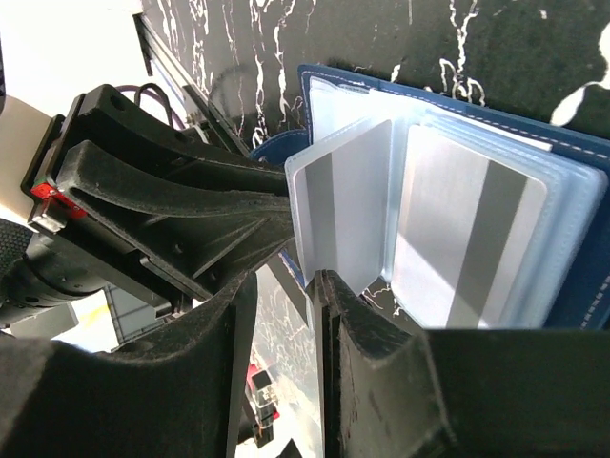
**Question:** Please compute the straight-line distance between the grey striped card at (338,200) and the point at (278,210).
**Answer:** Approx. 0.049 meters

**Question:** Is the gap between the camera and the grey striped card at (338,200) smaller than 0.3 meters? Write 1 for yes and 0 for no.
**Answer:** 1

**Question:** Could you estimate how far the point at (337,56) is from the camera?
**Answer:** Approx. 0.176 meters

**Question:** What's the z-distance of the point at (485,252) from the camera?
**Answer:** Approx. 0.124 meters

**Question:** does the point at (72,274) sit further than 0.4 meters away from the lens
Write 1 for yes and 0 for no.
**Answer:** 0

